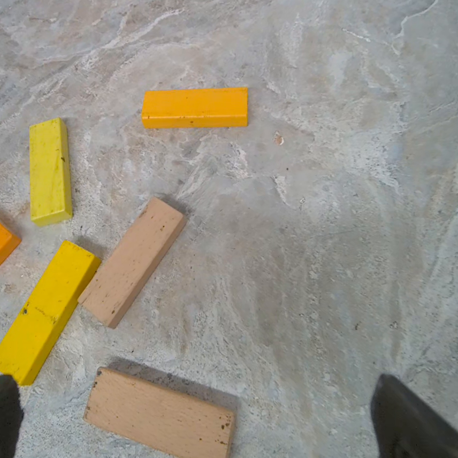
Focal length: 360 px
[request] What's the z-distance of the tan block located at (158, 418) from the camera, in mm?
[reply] ~215 mm
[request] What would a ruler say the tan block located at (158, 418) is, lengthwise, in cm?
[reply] ~8.9 cm
